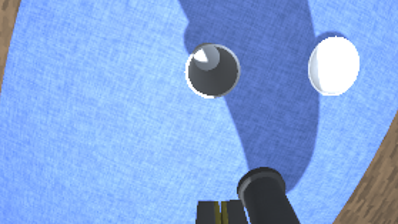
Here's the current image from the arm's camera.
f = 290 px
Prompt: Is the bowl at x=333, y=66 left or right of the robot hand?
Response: Looks like right.

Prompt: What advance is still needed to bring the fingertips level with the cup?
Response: About 32.6cm, forward only.

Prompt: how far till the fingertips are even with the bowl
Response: The bowl is 34.0cm ahead.

